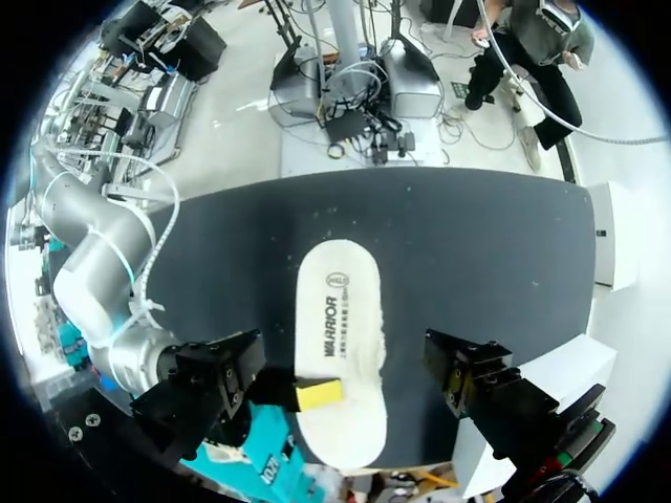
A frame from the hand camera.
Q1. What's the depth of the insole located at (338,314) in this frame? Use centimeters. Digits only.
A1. 17.2

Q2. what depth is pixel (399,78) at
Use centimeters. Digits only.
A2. 69.6

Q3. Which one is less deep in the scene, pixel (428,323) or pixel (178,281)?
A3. pixel (428,323)

